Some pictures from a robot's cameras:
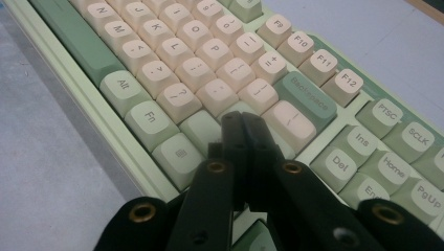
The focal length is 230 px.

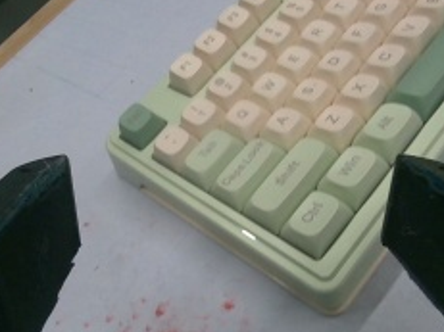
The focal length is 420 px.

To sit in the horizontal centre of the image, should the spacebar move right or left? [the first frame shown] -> Right.
